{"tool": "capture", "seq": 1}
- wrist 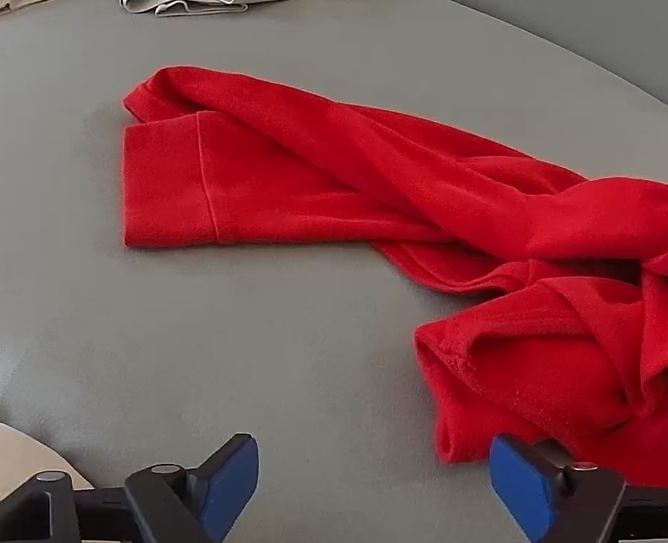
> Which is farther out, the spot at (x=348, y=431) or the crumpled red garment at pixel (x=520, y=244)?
the crumpled red garment at pixel (x=520, y=244)
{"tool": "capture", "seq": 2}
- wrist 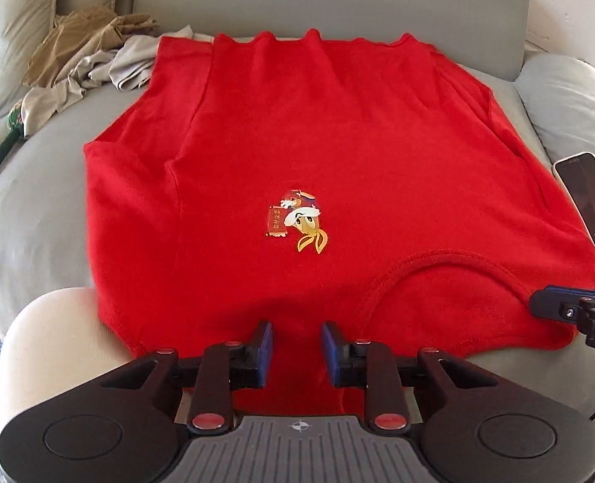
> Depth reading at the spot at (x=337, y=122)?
30.3 centimeters
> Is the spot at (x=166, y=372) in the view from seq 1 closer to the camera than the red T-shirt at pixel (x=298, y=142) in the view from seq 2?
yep
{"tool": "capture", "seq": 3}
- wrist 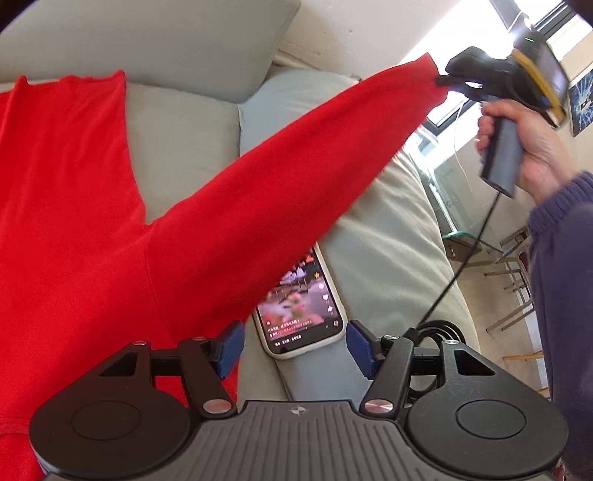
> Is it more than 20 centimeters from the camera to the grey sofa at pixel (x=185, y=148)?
yep
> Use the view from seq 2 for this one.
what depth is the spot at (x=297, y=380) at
14.3 centimeters
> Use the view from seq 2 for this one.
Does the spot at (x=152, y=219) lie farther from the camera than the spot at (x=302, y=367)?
yep
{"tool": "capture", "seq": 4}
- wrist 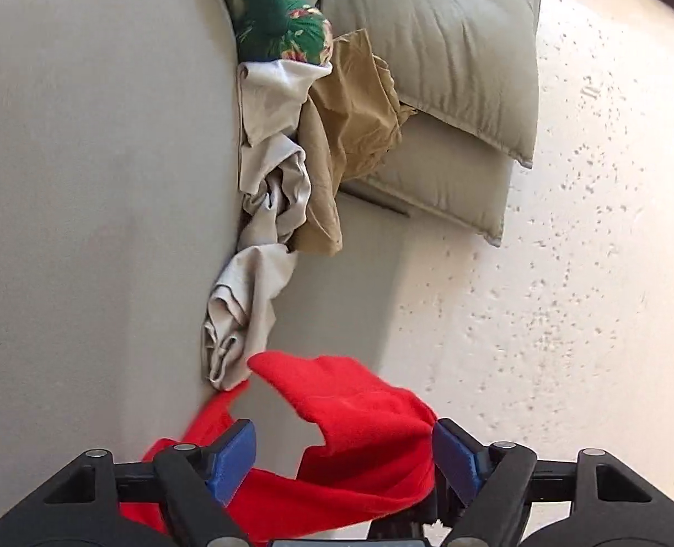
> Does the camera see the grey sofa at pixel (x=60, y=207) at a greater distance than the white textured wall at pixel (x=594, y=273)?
nope
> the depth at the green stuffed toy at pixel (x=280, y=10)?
24.6 centimeters
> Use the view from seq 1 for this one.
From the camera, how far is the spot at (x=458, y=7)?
48.5 centimeters
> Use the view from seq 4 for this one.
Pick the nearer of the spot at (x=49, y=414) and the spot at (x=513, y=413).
the spot at (x=49, y=414)
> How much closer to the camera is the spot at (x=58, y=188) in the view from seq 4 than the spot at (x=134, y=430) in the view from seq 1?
8.7 centimeters
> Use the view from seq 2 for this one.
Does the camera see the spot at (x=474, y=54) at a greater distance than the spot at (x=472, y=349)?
yep
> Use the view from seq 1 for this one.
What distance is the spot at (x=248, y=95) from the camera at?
27.9 centimeters
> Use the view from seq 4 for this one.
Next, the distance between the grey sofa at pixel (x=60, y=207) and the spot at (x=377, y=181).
55.7 centimeters
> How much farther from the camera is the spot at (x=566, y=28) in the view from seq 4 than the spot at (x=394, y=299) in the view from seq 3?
60.3 centimeters
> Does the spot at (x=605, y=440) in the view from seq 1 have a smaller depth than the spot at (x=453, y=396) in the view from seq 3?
nope
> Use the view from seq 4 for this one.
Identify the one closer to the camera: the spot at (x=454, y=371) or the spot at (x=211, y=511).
the spot at (x=211, y=511)
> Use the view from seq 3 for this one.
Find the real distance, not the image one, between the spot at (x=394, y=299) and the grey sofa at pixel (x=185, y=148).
31.1 centimeters
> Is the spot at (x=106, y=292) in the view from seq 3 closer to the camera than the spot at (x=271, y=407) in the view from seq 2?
nope
